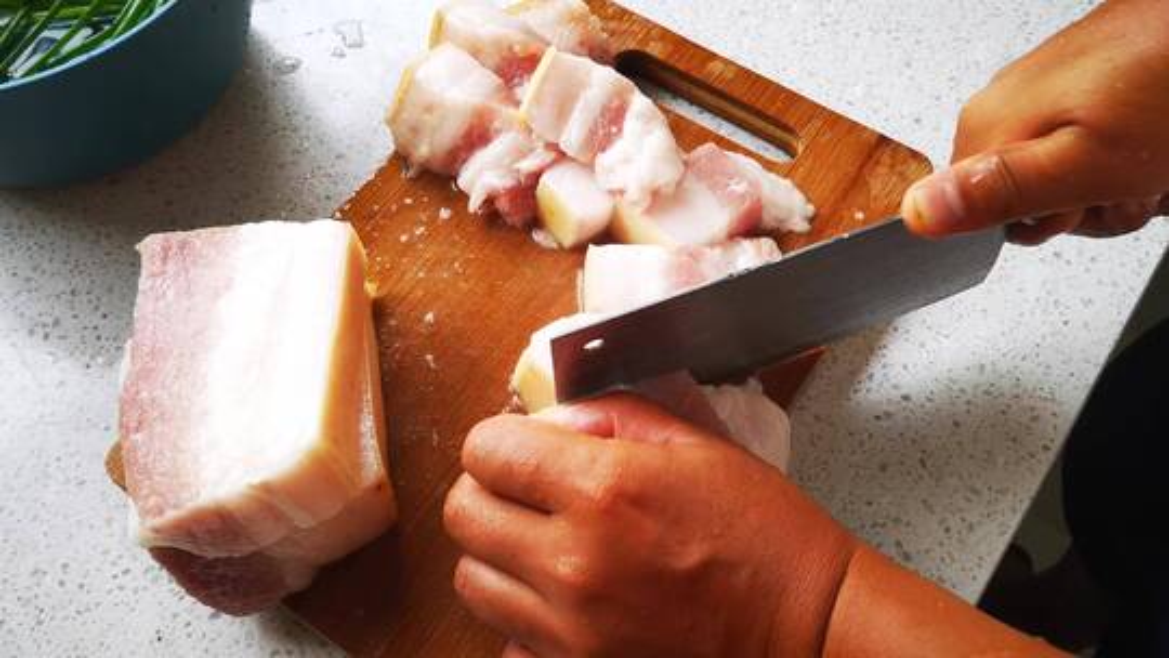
Can the hand, opened 0.2 m, get around the raw meat slice @ (254, 403)? True or false? True.
What's the 3D distance the cleaver knife @ (773, 310) to the raw meat slice @ (254, 403)? [meters] A rough figure will do. 0.19 m.
In the real world, how long is the cutting board hole @ (708, 107)? [meters] A rough figure will do. 0.09 m.
